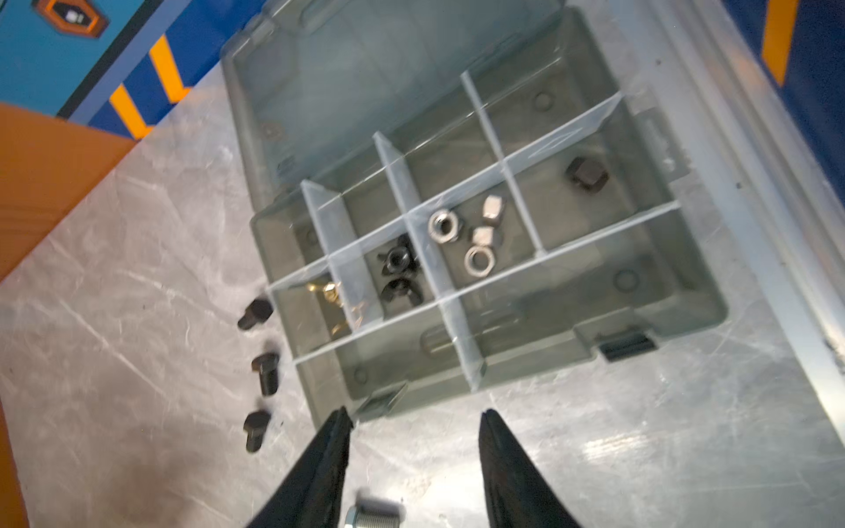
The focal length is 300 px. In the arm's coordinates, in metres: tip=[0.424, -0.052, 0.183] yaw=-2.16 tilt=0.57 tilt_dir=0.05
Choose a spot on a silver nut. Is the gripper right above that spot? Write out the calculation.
Silver nut: pixel (494, 202)
Going straight down, the gripper lands at: (481, 317)
Error right in the picture ≈ 0.013 m
Error up in the picture ≈ 0.087 m
Picture right, in the arm's axes = (cos(yaw), sin(yaw)) = (cos(-2.16), sin(-2.16)) = (-0.556, -0.831)
Picture up, in the arm's axes = (-sin(yaw), cos(yaw)) = (0.831, -0.556)
Move = error right × picture right + error up × picture up = 0.013 × (-0.556, -0.831) + 0.087 × (0.831, -0.556) = (0.065, -0.059) m
Goal = tip + move = (0.424, -0.052) + (0.065, -0.059) = (0.489, -0.111) m
Length of the move = √(0.065² + (-0.059)²) = 0.088 m
Lined up (within 0.02 m)? 0.088 ≥ 0.02, so no
